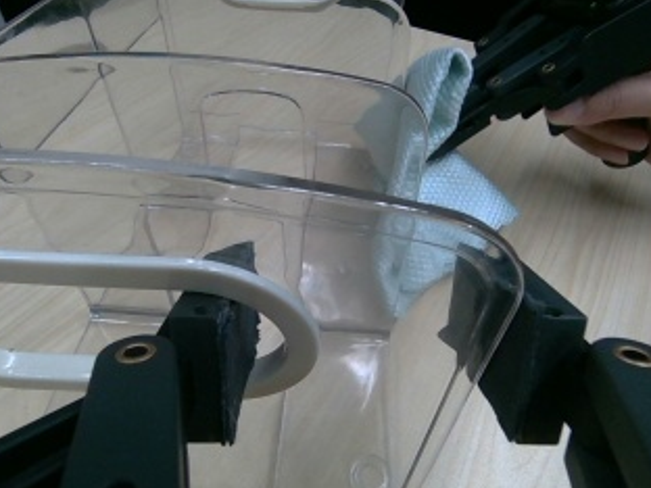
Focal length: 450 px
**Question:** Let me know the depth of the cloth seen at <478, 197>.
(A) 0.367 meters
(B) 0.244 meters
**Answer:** (B) 0.244 meters

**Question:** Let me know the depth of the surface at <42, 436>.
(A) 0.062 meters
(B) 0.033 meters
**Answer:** (A) 0.062 meters

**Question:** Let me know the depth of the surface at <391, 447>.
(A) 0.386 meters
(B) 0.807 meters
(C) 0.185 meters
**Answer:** (C) 0.185 meters

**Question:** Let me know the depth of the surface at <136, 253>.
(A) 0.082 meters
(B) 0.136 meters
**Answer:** (A) 0.082 meters

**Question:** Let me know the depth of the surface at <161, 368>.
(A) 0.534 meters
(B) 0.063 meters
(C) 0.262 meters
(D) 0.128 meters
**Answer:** (B) 0.063 meters

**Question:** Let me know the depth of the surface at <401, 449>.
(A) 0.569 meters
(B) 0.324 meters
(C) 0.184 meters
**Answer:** (C) 0.184 meters

